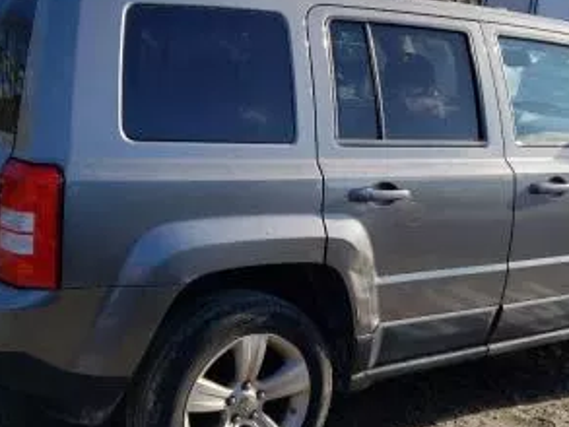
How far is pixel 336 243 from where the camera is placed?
12.0ft

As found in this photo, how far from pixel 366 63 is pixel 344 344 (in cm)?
110

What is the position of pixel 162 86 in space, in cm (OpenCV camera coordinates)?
(-41, -42, 337)

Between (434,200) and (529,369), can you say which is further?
(529,369)

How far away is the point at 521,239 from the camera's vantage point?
4.25 meters

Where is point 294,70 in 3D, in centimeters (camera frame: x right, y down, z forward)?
(4, -52, 364)

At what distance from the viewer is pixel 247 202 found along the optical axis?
11.3 feet

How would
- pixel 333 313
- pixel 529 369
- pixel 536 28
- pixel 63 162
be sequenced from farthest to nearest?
pixel 529 369 → pixel 536 28 → pixel 333 313 → pixel 63 162

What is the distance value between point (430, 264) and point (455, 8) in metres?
1.10

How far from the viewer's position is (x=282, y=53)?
3629mm

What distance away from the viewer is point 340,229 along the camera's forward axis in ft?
12.0

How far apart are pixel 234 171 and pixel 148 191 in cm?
33

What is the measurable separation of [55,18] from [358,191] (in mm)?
1234

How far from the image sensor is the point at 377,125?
12.7 ft

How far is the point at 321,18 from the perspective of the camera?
3.74m

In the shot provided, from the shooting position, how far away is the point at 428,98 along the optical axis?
13.3 ft

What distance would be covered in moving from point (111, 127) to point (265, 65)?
66 cm

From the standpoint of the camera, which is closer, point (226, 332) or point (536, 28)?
point (226, 332)

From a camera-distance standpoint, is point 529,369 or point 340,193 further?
point 529,369

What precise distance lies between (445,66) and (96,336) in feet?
6.10

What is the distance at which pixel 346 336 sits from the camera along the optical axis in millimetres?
3882

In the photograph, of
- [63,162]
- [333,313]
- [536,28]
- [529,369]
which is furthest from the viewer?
[529,369]

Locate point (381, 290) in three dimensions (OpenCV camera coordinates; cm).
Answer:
(38, 30, 385)
